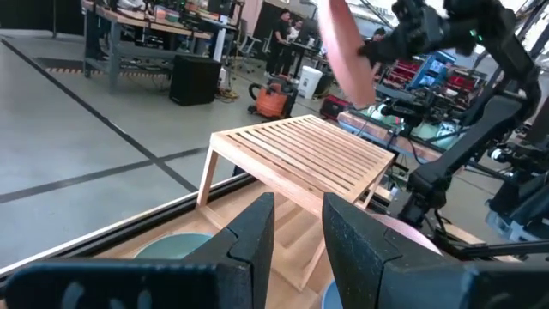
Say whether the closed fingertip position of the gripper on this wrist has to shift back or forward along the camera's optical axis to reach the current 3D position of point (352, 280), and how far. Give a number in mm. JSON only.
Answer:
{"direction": "back", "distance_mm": 34}

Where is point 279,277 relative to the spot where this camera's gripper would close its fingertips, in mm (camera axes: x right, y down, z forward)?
(-5, 182, 351)

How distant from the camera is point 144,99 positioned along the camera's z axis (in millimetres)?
3296

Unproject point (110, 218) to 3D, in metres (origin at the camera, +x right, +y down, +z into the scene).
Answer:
(-0.949, 0.352, 1.574)

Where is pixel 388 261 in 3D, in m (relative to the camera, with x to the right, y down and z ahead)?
(0.024, 0.022, 0.059)

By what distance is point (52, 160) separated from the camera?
1.87 m

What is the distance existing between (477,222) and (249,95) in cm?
347.7

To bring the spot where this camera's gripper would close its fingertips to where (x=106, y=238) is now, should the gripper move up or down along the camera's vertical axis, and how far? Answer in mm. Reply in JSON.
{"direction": "down", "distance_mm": 102}

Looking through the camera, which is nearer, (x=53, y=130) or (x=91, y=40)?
(x=53, y=130)

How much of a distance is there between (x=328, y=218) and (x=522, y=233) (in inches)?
89.13

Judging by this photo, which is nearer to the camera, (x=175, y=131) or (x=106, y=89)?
(x=175, y=131)

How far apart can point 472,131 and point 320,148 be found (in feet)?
1.29

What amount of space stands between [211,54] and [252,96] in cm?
85.4

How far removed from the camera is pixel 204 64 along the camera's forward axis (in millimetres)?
3403

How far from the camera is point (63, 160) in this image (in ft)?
6.26

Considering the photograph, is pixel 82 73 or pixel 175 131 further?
pixel 82 73

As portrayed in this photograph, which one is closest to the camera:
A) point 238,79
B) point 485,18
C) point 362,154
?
point 485,18

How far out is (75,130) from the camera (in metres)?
2.29

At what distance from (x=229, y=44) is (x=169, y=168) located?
2818 millimetres

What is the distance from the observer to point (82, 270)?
3.5cm

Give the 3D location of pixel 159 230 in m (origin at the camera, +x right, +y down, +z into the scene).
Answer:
(-0.199, 0.125, 0.471)

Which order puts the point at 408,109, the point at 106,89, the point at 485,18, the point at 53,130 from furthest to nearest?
the point at 106,89
the point at 53,130
the point at 408,109
the point at 485,18

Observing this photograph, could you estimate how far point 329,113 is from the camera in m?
4.25

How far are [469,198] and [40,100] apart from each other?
15.048 ft

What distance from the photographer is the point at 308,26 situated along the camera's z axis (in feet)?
16.23

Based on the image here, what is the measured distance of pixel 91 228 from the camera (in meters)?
1.48

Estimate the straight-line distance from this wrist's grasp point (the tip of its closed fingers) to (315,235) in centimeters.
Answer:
50.6
